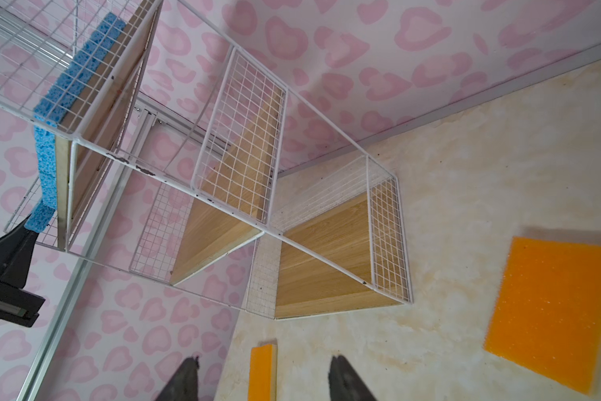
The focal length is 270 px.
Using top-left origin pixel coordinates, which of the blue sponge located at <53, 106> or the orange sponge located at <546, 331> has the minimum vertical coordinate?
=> the blue sponge
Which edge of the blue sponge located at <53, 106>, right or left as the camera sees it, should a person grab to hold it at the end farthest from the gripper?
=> left
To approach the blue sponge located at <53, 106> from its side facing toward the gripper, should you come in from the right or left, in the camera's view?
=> right
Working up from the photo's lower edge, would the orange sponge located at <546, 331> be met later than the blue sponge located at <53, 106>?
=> no
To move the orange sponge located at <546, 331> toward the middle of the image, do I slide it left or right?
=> left
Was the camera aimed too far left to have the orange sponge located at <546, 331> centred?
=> yes
